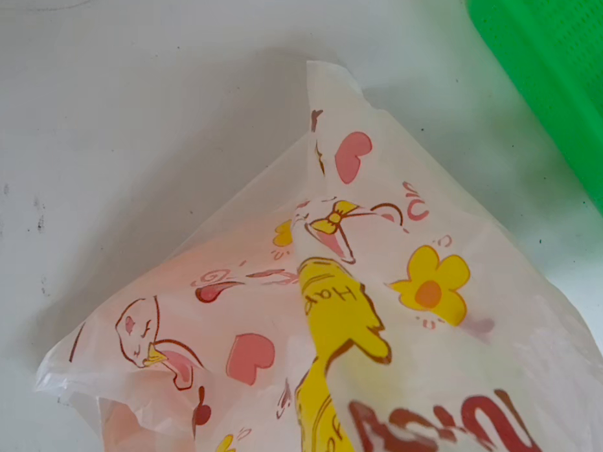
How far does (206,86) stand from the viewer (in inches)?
13.98

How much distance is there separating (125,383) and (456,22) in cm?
36.2

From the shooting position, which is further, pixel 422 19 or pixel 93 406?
pixel 422 19

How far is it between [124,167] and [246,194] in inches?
3.41

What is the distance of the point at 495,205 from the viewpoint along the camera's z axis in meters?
0.362

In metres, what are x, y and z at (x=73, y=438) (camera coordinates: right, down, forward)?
(-0.157, 0.143, 0.340)

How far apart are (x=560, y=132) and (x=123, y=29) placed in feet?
1.139

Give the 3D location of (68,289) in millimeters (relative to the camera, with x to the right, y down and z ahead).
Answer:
(-159, 43, 344)

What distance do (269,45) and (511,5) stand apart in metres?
0.183

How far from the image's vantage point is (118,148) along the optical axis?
350 millimetres

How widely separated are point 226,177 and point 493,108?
0.235 m

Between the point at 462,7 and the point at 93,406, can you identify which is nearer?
the point at 93,406

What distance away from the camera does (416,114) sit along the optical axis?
362 mm

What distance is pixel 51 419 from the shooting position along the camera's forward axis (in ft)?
1.117

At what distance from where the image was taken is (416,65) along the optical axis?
1.193 ft

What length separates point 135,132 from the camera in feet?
1.152

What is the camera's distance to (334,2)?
36.3cm

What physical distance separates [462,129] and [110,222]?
286 millimetres

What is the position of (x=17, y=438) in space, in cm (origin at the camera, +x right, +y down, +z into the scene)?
(-19.1, 13.9, 33.9)

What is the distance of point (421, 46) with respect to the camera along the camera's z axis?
36.5 cm
